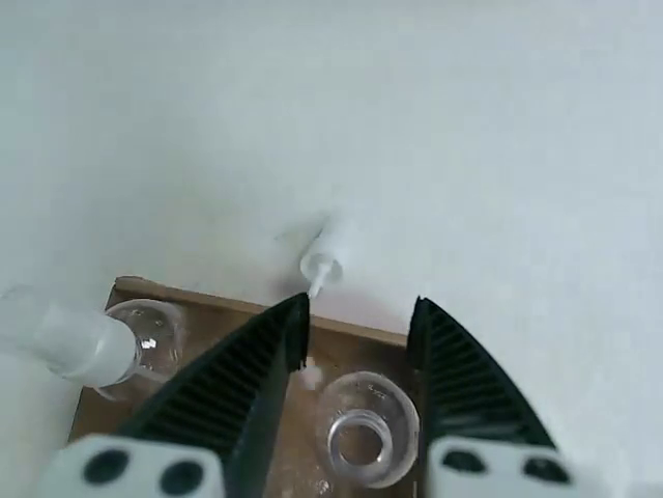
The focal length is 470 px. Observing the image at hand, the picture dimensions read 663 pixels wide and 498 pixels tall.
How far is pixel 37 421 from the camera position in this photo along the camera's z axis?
0.930 feet

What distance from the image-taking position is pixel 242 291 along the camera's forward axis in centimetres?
28.4

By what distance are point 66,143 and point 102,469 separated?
302 mm

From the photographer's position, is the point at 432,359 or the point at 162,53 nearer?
the point at 432,359

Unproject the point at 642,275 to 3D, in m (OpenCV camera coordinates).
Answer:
(0.179, 0.018, 0.267)

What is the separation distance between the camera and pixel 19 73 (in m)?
0.34

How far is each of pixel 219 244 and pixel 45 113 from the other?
0.16 metres

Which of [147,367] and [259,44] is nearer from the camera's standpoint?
[147,367]

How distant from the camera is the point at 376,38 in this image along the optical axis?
31.3 centimetres

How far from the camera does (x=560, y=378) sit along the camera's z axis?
0.852 feet

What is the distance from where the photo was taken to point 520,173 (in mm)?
285

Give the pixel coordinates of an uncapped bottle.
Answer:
(363,431)

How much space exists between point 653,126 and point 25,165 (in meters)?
0.40

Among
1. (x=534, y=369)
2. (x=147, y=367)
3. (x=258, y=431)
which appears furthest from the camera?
(x=534, y=369)

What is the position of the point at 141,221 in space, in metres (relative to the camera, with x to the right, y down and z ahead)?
(-0.118, -0.014, 0.301)

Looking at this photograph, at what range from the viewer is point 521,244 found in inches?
10.86

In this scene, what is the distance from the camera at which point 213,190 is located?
11.78 inches
